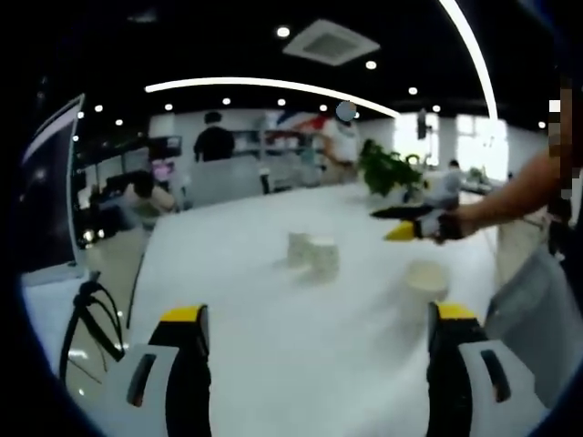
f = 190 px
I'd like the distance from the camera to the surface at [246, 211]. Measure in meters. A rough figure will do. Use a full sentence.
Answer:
Looking through the camera, the surface at [246, 211] is about 0.88 m away.
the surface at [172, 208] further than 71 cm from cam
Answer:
yes
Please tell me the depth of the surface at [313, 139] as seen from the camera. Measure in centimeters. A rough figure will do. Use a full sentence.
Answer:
Seen from the camera, the surface at [313, 139] lies at a depth of 560 cm.
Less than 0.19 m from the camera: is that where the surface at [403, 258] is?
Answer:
no
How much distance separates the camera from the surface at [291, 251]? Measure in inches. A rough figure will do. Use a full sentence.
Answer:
From the lens, the surface at [291, 251] is about 17 in away.
